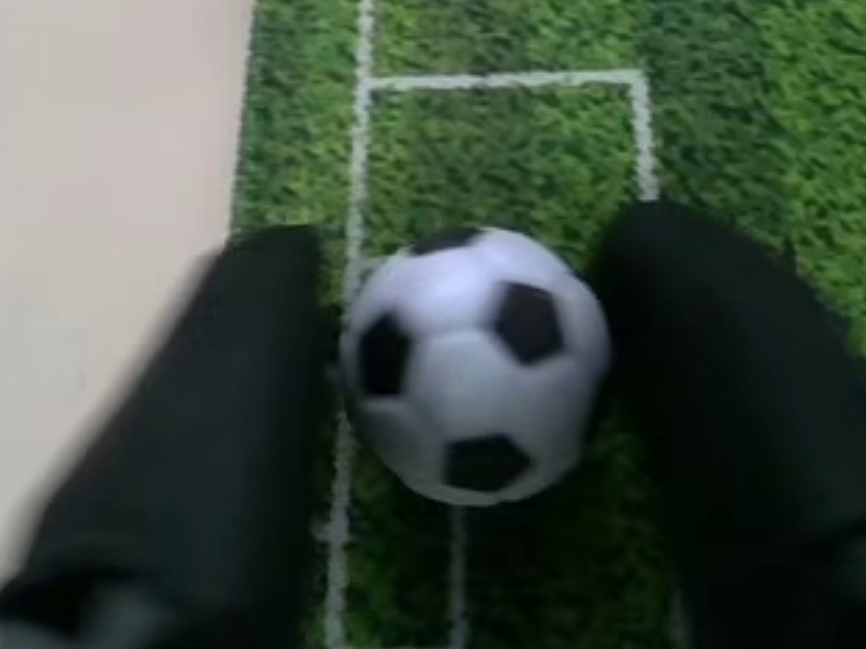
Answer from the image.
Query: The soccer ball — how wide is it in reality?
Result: About 0.8 inches
